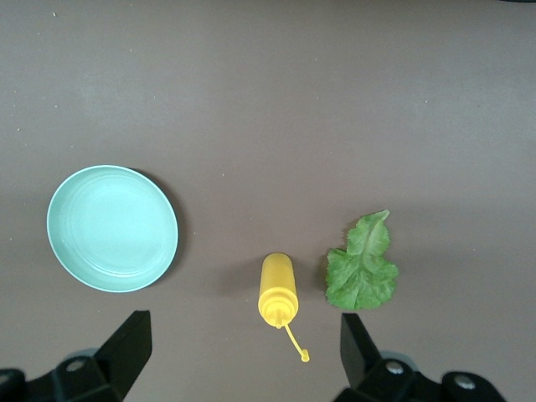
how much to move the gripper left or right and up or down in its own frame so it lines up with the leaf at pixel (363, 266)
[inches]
6.3 in to the right, 3.1 in down
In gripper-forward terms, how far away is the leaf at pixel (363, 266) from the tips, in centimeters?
32.8 cm
